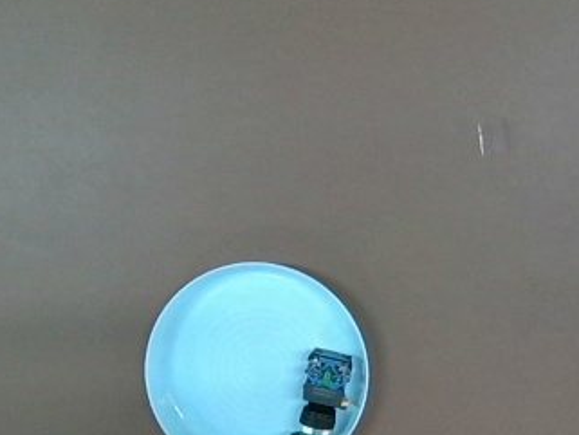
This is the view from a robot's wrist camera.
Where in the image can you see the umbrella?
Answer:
not in this picture
